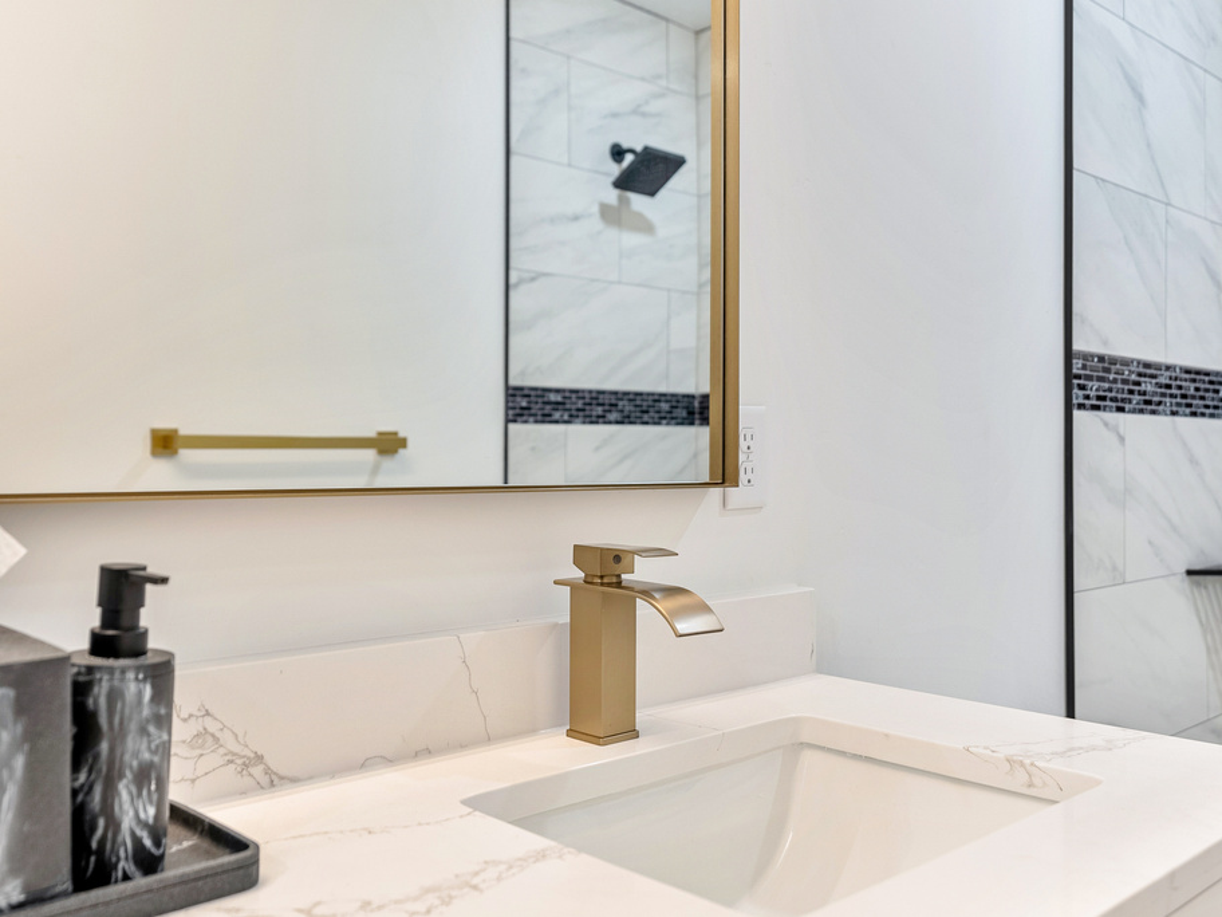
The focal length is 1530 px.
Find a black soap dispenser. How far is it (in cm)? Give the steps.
Pixel: (121, 740)
Opposite edges: (115, 880), (126, 565)
Span in pixels = √((126 − 115)² + (880 − 565)²) = 315 px
Physical span ≈ 19.1 cm
Depth = focal length × physical span / span in pixels = 1530 × 19.1 / 315 = 92.8 cm
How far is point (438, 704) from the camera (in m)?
1.230
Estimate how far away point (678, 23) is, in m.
1.447
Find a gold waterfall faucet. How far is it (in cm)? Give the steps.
Pixel: (618, 636)
Opposite edges: (592, 743), (639, 548)
Span in pixels = √((639 − 592)² + (743 − 548)²) = 201 px
Physical span ≈ 16.5 cm
Depth = focal length × physical span / span in pixels = 1530 × 16.5 / 201 = 125.6 cm
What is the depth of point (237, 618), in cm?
115.2
